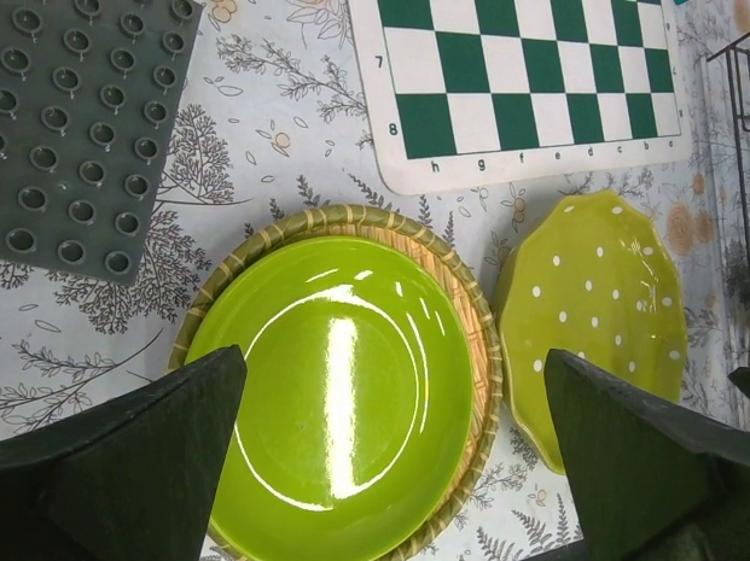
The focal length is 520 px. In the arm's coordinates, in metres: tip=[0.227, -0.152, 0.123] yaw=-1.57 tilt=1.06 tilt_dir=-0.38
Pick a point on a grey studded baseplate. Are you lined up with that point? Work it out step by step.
Grey studded baseplate: pixel (27, 122)
Going straight down, the gripper lands at: (271, 349)
Error right in the picture ≈ -0.094 m
Error up in the picture ≈ 0.085 m
Picture right, in the arm's axes = (cos(yaw), sin(yaw)) = (cos(-1.57), sin(-1.57)) = (0.001, -1.000)
Picture up, in the arm's axes = (-sin(yaw), cos(yaw)) = (1.000, 0.001)
Move = error right · picture right + error up · picture up = -0.094 · (0.001, -1.000) + 0.085 · (1.000, 0.001) = (0.085, 0.094) m
New position = tip + move = (0.227, -0.152) + (0.085, 0.094) = (0.312, -0.058) m
Distance to move = √(0.085² + 0.094²) = 0.127 m
Lined up (within 0.02 m)? 0.127 ≥ 0.02, so no
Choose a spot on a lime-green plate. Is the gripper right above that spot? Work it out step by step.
Lime-green plate: pixel (342, 397)
Going straight down, the gripper lands at: (271, 349)
Error right in the picture ≈ 0.037 m
Error up in the picture ≈ -0.024 m
Picture right, in the arm's axes = (cos(yaw), sin(yaw)) = (cos(-1.57), sin(-1.57)) = (0.001, -1.000)
Picture up, in the arm's axes = (-sin(yaw), cos(yaw)) = (1.000, 0.001)
Move = error right · picture right + error up · picture up = 0.037 · (0.001, -1.000) + (-0.024) · (1.000, 0.001) = (-0.024, -0.037) m
New position = tip + move = (0.227, -0.152) + (-0.024, -0.037) = (0.203, -0.189) m
Distance to move = √((-0.024)² + (-0.037)²) = 0.044 m
Lined up (within 0.02 m)? 0.044 ≥ 0.02, so no
